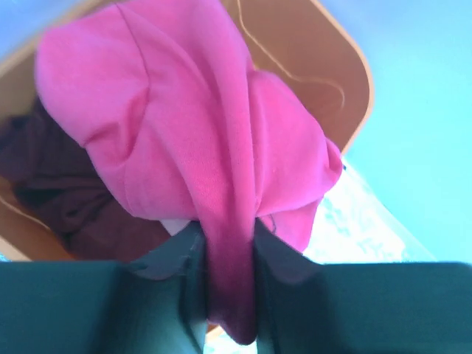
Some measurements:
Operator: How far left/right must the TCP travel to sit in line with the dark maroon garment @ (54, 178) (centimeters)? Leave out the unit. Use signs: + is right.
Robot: -16.9
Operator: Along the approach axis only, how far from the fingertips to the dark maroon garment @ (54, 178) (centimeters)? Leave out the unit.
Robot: 9.6
